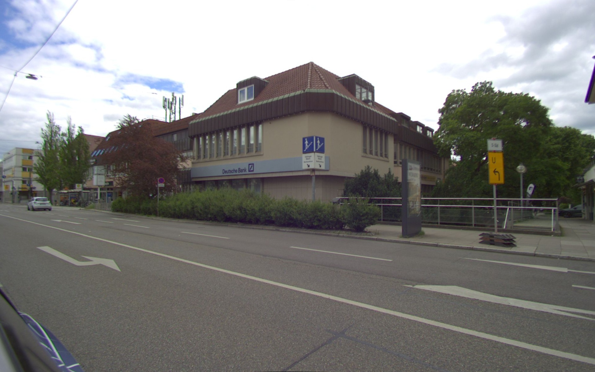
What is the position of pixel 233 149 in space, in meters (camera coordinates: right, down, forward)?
(-4.99, -2.93, 26.14)

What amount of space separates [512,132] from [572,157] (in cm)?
2585

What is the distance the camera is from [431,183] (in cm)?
3885

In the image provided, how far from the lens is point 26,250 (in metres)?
8.38

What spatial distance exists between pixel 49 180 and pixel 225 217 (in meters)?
56.5

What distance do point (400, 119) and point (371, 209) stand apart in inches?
974

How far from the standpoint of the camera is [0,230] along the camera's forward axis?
45.2ft

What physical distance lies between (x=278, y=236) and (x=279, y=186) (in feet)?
38.6

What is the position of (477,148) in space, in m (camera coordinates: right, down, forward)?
(17.76, -3.45, 29.82)

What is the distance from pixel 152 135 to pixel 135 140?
2.64 meters

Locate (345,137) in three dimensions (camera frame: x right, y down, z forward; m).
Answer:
(3.77, -3.30, 21.95)

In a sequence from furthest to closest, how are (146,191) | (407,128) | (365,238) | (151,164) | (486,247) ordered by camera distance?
(407,128)
(146,191)
(151,164)
(365,238)
(486,247)

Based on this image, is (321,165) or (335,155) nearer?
(321,165)

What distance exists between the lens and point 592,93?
17.7m

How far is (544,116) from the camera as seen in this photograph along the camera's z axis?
98.2 ft

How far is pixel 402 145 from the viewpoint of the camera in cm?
3238

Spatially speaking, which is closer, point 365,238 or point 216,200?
point 365,238

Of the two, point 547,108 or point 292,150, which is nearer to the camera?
point 292,150

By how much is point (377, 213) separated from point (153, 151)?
21.7m

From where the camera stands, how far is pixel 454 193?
2542cm

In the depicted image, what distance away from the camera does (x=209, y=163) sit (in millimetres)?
27511

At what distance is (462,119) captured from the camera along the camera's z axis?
38.5 meters

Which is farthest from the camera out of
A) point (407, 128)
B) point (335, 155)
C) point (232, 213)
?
point (407, 128)
